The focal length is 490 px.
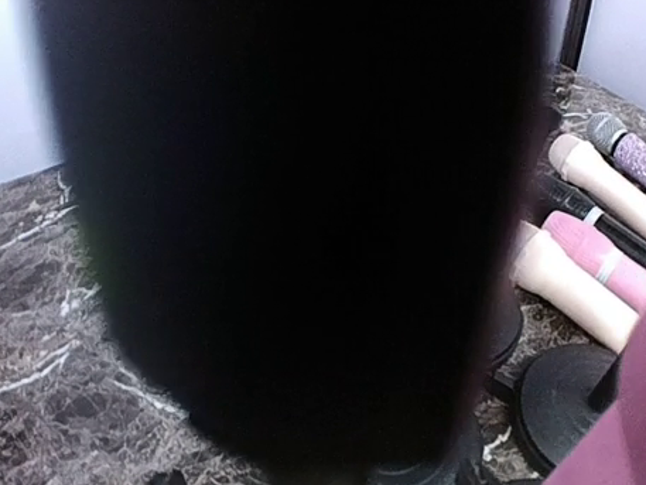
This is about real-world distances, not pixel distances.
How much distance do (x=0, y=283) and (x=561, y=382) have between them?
1.471 feet

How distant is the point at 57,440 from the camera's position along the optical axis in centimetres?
26.1

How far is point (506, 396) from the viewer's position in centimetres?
28.6

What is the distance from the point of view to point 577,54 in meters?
0.798

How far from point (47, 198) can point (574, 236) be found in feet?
1.655

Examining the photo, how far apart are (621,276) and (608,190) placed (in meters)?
0.135

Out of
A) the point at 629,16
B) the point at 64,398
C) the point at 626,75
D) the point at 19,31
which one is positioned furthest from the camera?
the point at 626,75

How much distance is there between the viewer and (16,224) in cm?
42.3

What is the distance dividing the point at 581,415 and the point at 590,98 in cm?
58.2

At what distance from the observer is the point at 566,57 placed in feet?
2.664

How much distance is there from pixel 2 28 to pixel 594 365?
2.048 feet

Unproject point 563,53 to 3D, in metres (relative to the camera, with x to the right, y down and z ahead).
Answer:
(0.468, -0.364, 0.814)

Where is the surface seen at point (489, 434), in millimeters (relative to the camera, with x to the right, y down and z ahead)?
(103, 119, 272)

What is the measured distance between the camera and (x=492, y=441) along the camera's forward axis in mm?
268

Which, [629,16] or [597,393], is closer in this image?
[597,393]

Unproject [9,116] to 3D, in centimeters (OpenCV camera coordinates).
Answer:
(-36.2, -14.5, 46.7)

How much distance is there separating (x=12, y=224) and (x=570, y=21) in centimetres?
94.3

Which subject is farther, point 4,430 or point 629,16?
point 629,16

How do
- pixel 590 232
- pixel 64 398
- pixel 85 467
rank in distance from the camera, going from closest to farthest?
pixel 85 467 → pixel 64 398 → pixel 590 232

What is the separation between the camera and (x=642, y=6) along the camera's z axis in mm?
640

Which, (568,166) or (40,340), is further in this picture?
(568,166)

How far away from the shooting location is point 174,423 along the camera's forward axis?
0.278 metres

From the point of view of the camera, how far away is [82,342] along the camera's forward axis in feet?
1.053
